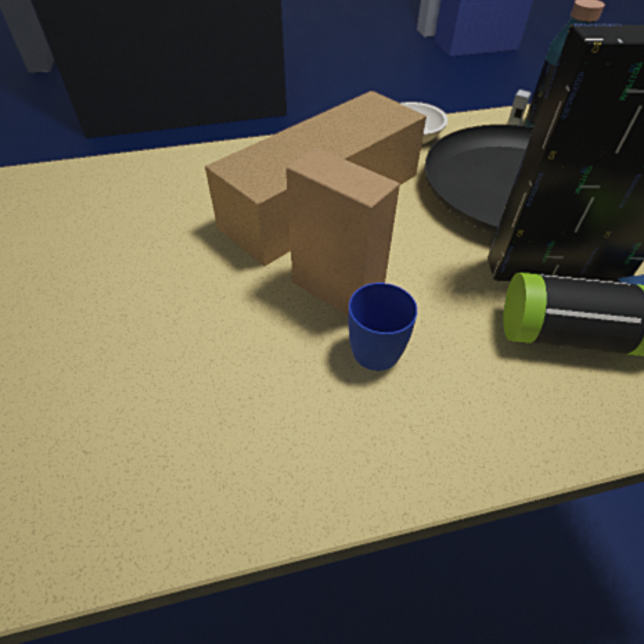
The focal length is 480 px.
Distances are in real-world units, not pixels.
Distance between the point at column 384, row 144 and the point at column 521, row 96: 9.3 in
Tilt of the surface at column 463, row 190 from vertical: 90°
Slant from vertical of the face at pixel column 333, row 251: 0°
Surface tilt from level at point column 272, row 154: 0°
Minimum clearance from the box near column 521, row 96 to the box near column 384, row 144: 6.6 in
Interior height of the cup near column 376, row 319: 2.0 in
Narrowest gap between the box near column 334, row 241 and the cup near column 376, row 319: 0.3 in
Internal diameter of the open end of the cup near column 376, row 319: 1.9 in
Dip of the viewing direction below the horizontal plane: 50°
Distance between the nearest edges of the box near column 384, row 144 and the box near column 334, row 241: 1.2 in
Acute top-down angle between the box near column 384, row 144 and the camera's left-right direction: 43°
